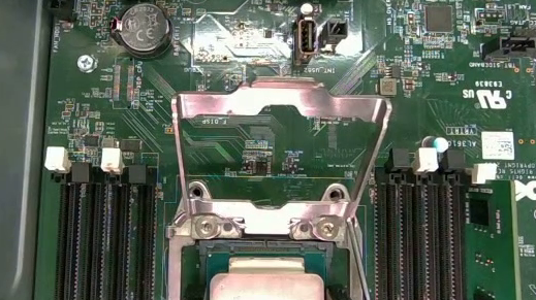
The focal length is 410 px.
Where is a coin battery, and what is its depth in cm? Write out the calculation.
Pixel: (142, 29)
Opposite edges: (126, 10), (163, 53)
Apparent span = √((163 - 126)² + (53 - 10)²) = 57 px
Real span ≈ 2.3 cm
Depth = focal length · real span / apparent span = 410 · 2.3 / 57 = 16.5 cm
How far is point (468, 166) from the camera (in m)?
0.16
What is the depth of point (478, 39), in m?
0.17
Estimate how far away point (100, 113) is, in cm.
16.7
